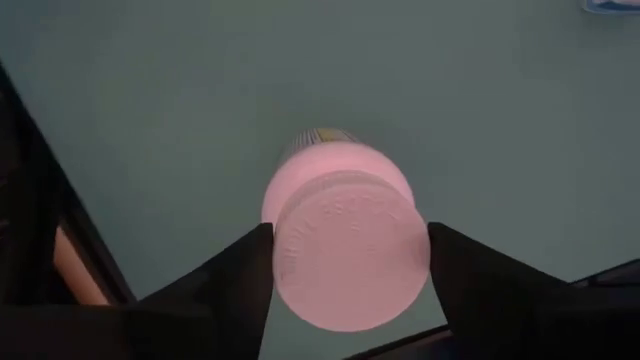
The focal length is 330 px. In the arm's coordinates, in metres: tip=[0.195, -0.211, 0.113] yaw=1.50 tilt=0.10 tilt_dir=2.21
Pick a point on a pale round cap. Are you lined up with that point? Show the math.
Pale round cap: pixel (352, 251)
Going straight down, the gripper lands at: (352, 239)
Offset right in the image ≈ -0.002 m
Offset up in the image ≈ 0.004 m
Image right, in the arm's axes = (cos(yaw), sin(yaw)) = (cos(1.50), sin(1.50)) = (0.071, 0.997)
Image up, in the arm's axes = (-sin(yaw), cos(yaw)) = (-0.997, 0.071)
Move = offset right * image right + offset up * image up = -0.002 * (0.071, 0.997) + 0.004 * (-0.997, 0.071) = (-0.004, -0.002) m
Goal = tip + move = (0.195, -0.211) + (-0.004, -0.002) = (0.191, -0.213) m
Distance to move = sqrt((-0.004)^2 + (-0.002)^2) = 0.004 m
Lined up (within 0.02 m)? 0.004 < 0.02, so yes
